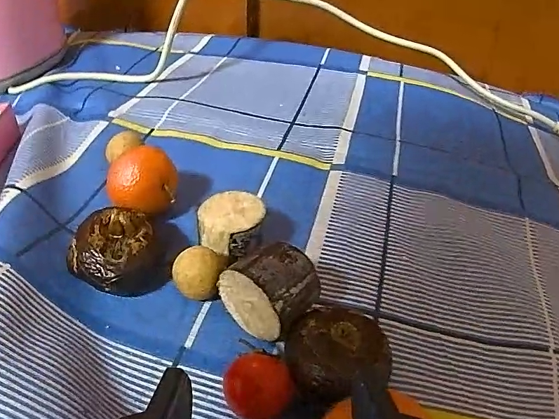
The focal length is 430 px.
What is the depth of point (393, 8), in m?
0.38
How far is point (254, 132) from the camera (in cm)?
29.6
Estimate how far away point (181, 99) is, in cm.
32.4
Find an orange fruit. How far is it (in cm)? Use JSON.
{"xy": [141, 181], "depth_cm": 21.2}
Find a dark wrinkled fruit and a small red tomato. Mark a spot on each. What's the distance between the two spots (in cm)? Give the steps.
Dark wrinkled fruit: pixel (113, 246), depth ≈ 18.6 cm
Small red tomato: pixel (258, 386), depth ≈ 14.8 cm
Gap in the image plane ≈ 8.3 cm
Depth gap = 18.6 - 14.8 = 3.8 cm
Distance = √(gap in the image plane² + depth gap²) = √(8.3² + 3.8²) = 9.1 cm
